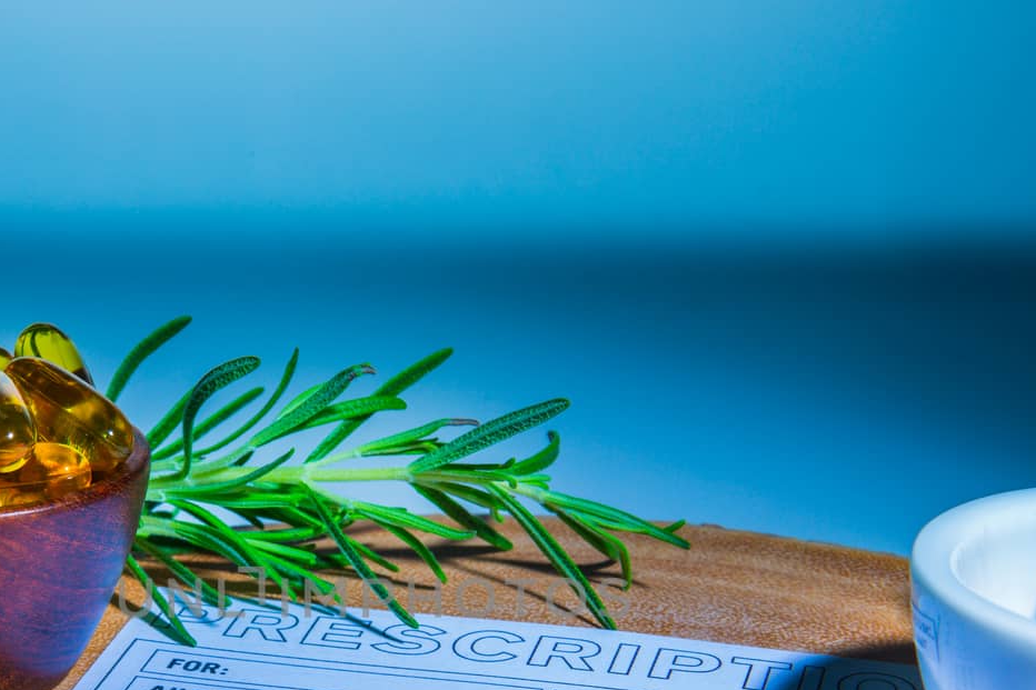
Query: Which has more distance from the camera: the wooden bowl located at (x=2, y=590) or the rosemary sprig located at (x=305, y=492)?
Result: The rosemary sprig.
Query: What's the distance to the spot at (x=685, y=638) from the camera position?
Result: 0.382m.
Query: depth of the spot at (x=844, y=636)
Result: 0.381m.
